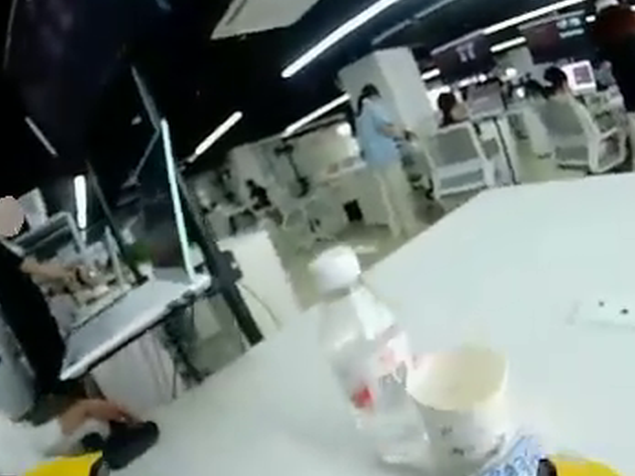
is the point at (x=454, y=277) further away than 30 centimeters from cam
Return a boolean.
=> True
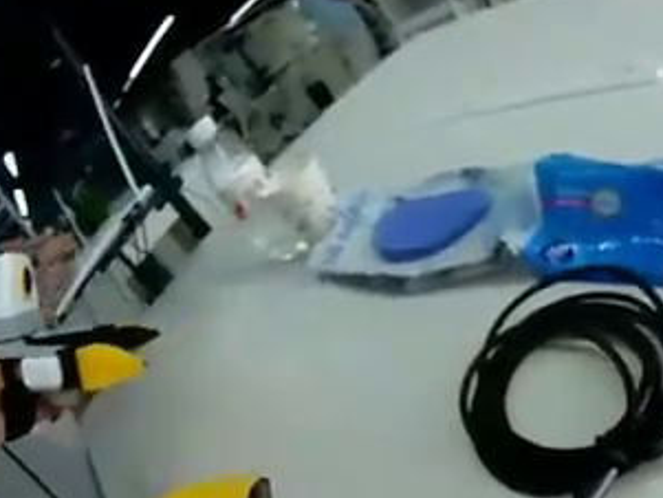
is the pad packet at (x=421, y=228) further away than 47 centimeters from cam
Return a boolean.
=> False
